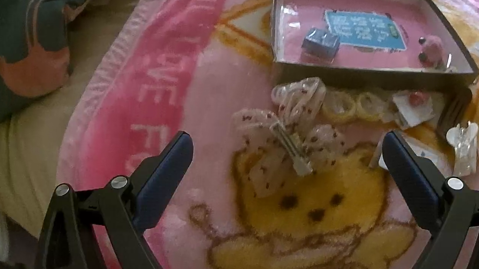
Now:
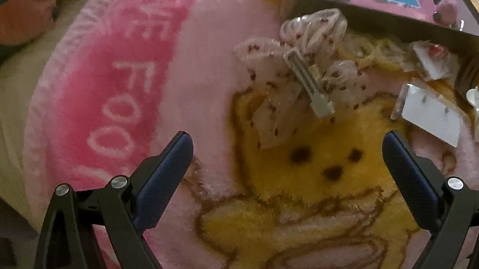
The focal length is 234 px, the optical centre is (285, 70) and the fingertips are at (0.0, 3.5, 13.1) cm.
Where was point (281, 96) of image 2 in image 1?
[270, 158]
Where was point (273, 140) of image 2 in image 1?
[265, 192]
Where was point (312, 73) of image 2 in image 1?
[293, 141]
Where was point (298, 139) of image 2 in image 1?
[286, 189]
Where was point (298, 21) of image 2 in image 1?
[284, 90]
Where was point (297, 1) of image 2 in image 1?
[284, 67]
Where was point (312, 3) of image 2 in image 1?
[298, 68]
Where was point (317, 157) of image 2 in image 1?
[303, 202]
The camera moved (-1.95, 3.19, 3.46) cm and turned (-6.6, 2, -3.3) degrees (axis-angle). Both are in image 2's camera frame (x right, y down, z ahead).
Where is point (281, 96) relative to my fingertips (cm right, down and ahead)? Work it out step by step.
In image 1: (270, 158)
Lens distortion: too large to triangulate
Estimated depth ~ 14.7 cm
Right of the camera = (x - centre x) * depth / focal length = (281 - 285) * 14.7 / 234 = -0.3 cm
Down from the camera = (y - centre y) * depth / focal length = (96 - 70) * 14.7 / 234 = 1.6 cm
From the fingertips = (right, down, depth) - fingertips = (-0.3, 1.6, 14.7) - (0.0, 3.5, 13.1) = (-0.3, -1.9, 1.6) cm
Between the fingers? no
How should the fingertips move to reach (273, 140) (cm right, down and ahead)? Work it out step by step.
In image 1: (265, 192)
Lens distortion: too large to triangulate
Estimated depth ~ 14.5 cm
Right of the camera ~ -0.8 cm
Down from the camera ~ 4.5 cm
From the fingertips = (right, down, depth) - fingertips = (-0.8, 4.5, 14.5) - (0.0, 3.5, 13.1) = (-0.8, 1.0, 1.4) cm
Between the fingers? maybe
